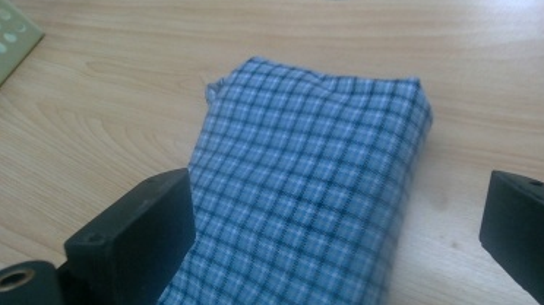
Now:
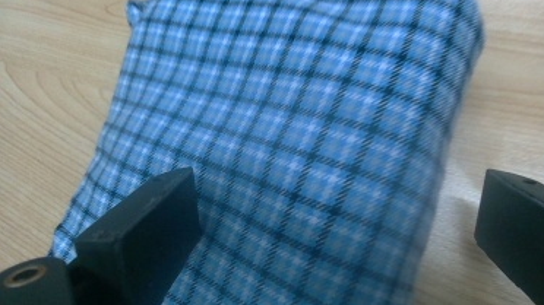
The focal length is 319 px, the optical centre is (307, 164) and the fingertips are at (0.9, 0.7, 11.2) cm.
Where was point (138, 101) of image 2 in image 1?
[215, 149]
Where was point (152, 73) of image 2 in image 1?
[225, 132]
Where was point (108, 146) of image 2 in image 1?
[194, 178]
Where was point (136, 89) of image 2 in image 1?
[214, 142]
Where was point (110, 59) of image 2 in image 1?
[181, 119]
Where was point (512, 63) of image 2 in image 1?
[458, 129]
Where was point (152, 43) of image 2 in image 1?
[226, 113]
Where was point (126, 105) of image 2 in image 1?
[206, 152]
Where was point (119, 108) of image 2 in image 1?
[200, 154]
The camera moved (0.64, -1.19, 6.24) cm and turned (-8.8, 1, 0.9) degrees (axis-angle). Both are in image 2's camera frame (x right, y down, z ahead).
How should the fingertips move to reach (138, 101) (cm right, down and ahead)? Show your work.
In image 1: (215, 149)
Lens distortion: small
Corrected for the turn = (215, 149) rotated by (8.8, -1, -0.9) degrees = (206, 100)
Shift in x = 206 − 138 = 68 px
Pixels from centre = 206 − 307 = -101 px
Depth = (focal length × move right − pixels from centre × move ahead) ÷ shift = (319 × 0.64 − (-101) × 6.24) ÷ 68 = (204.16 − (-630.24)) ÷ 68 = 834.4 ÷ 68 = 12.3 cm
Right of the camera = (x − centre x) × depth ÷ focal length = (138 − 307) × 12.3 ÷ 319 = -6.5 cm
Down from the camera = (y − centre y) × depth ÷ focal length = (101 − 164) × 12.3 ÷ 319 = -2.4 cm
Offset = (right, down, depth) − fingertips = (-6.5, -2.4, 12.3) − (0.9, 0.7, 11.2) = (-7.4, -3.1, 1.1) cm
Between the fingers? no
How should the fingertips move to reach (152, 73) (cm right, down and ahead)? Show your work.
In image 1: (225, 132)
Lens distortion: small
Corrected for the turn = (225, 132) rotated by (8.8, -1, -0.9) degrees = (216, 82)
Shift in x = 216 − 152 = 64 px
Pixels from centre = 216 − 307 = -91 px
Depth = (focal length × move right − pixels from centre × move ahead) ÷ shift = (319 × 0.64 − (-91) × 6.24) ÷ 64 = (204.16 − (-567.84)) ÷ 64 = 772 ÷ 64 = 12.1 cm
Right of the camera = (x − centre x) × depth ÷ focal length = (152 − 307) × 12.1 ÷ 319 = -5.9 cm
Down from the camera = (y − centre y) × depth ÷ focal length = (73 − 164) × 12.1 ÷ 319 = -3.5 cm
Offset = (right, down, depth) − fingertips = (-5.9, -3.5, 12.1) − (0.9, 0.7, 11.2) = (-6.8, -4.2, 0.9) cm
Between the fingers? no
